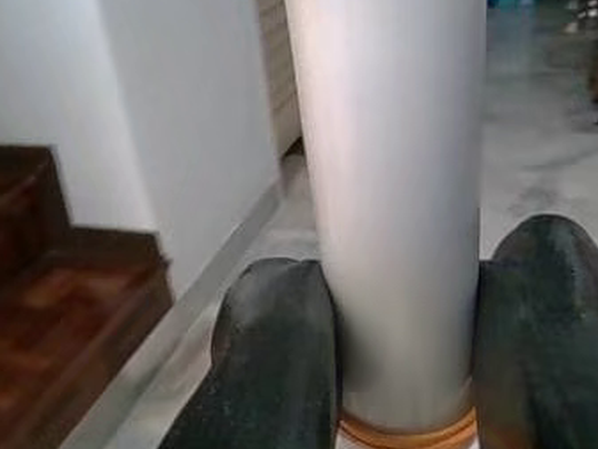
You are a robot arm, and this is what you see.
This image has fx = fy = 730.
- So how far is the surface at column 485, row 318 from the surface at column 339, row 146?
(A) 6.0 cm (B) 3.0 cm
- (B)
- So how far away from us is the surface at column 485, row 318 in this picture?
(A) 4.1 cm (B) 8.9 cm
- (B)
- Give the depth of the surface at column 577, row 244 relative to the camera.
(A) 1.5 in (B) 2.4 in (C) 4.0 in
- (C)
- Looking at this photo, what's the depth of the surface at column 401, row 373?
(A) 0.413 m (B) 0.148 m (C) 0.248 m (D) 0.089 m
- (D)
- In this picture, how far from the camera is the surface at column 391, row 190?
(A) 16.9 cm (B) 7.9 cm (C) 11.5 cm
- (B)
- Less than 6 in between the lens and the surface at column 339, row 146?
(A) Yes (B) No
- (A)
